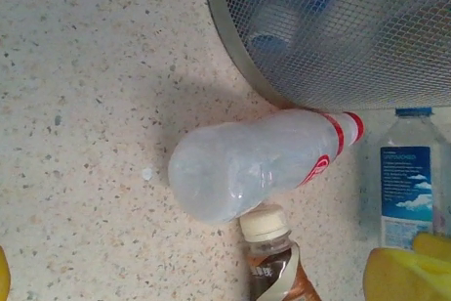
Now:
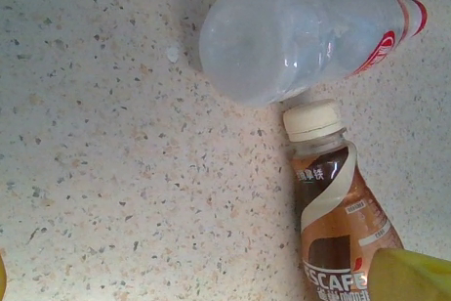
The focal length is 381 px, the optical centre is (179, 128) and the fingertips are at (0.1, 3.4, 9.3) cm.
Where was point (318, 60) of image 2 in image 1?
[261, 187]
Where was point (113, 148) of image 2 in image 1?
[95, 254]
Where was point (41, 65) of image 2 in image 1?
[41, 192]
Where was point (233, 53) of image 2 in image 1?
[193, 184]
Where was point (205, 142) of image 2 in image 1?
[172, 244]
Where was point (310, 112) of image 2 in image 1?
[261, 218]
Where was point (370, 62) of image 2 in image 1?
[309, 178]
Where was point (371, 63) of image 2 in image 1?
[310, 178]
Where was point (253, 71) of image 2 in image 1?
[208, 200]
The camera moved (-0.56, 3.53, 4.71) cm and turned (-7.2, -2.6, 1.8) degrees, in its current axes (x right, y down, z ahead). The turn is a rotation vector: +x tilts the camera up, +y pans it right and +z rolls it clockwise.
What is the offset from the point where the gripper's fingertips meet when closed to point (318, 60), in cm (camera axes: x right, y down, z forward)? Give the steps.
In image 1: (261, 187)
Lens distortion: small
Without the rotation = (261, 187) rotated by (7.2, 2.6, -1.8) degrees = (279, 136)
Parallax in y = 136 - 60 = 76 px
Pixels from centre = 136 - 128 = 8 px
Depth = (focal length · move down - pixels from centre · move ahead) / parallax = (381 · 3.53 - 8 · 4.71) / 76 = (1344.93 - 37.68) / 76 = 1307.25 / 76 = 17.2 cm
Right of the camera = (x - centre x) · depth / focal length = (318 - 179) · 17.2 / 381 = 6.3 cm
Down from the camera = (y - centre y) · depth / focal length = (60 - 128) · 17.2 / 381 = -3.1 cm
Offset = (right, down, depth) - fingertips = (6.3, -3.1, 17.2) - (0.1, 3.4, 9.3) = (6.2, -6.5, 7.9) cm
Between the fingers? no
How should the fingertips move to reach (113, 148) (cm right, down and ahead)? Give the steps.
In image 1: (95, 254)
Lens distortion: small
Without the rotation = (95, 254) rotated by (7.2, 2.6, -1.8) degrees = (118, 204)
Parallax in y = 204 - 148 = 56 px
Pixels from centre = 204 - 128 = 76 px
Depth = (focal length · move down - pixels from centre · move ahead) / parallax = (381 · 3.53 - 76 · 4.71) / 56 = (1344.93 - 357.96) / 56 = 986.97 / 56 = 17.6 cm
Right of the camera = (x - centre x) · depth / focal length = (113 - 179) · 17.6 / 381 = -3.0 cm
Down from the camera = (y - centre y) · depth / focal length = (148 - 128) · 17.6 / 381 = 0.9 cm
Offset = (right, down, depth) - fingertips = (-3.0, 0.9, 17.6) - (0.1, 3.4, 9.3) = (-3.1, -2.5, 8.3) cm
Between the fingers? no
